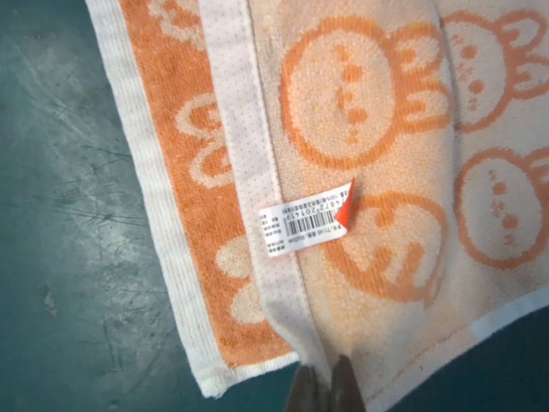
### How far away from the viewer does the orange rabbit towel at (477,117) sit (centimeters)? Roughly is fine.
14cm

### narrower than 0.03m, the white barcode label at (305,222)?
Yes

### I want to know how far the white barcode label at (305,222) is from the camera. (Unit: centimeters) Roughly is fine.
12cm

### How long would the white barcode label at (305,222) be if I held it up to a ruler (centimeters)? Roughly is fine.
3cm

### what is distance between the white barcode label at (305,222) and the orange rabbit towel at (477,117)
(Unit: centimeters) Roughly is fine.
8cm

